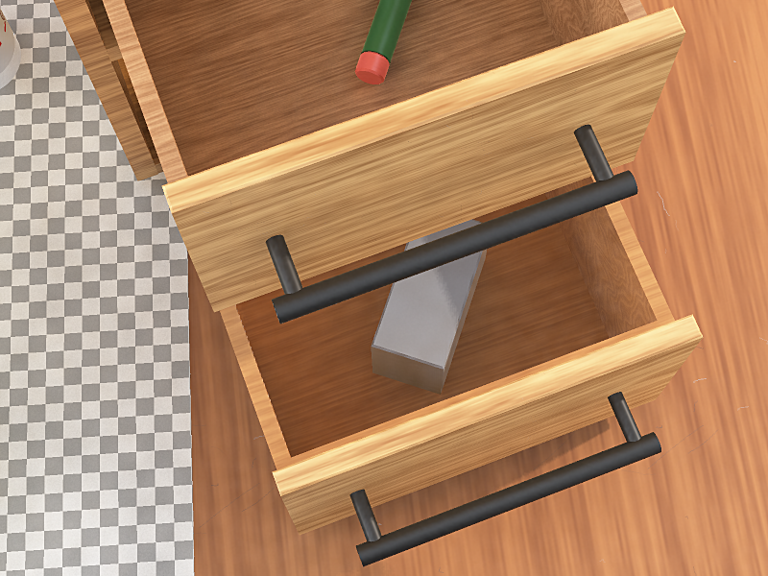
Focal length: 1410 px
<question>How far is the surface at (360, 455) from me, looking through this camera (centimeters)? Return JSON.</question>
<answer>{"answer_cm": 64.5}</answer>
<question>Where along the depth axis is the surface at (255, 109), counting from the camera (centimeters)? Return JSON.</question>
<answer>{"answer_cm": 67.9}</answer>
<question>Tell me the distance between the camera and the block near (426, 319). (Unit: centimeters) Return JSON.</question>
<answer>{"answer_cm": 73.8}</answer>
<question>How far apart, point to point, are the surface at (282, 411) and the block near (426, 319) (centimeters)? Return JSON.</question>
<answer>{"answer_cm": 10.4}</answer>
